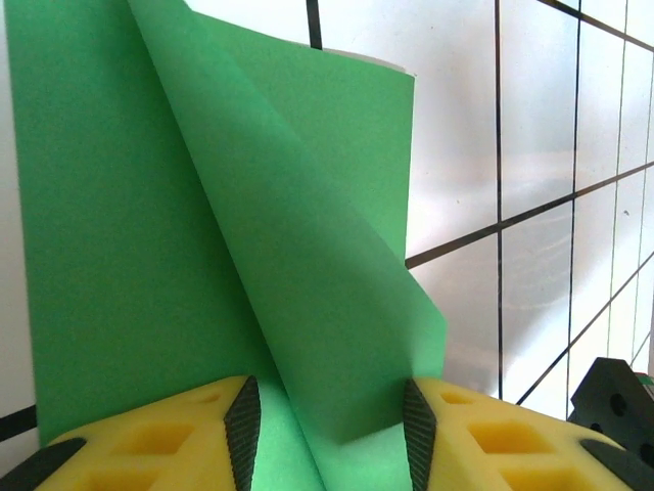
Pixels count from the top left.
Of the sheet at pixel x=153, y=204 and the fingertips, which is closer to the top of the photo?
the sheet at pixel x=153, y=204
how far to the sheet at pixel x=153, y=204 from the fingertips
57 mm
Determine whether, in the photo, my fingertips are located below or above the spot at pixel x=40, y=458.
above
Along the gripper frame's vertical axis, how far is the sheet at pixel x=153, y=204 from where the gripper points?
45 mm up
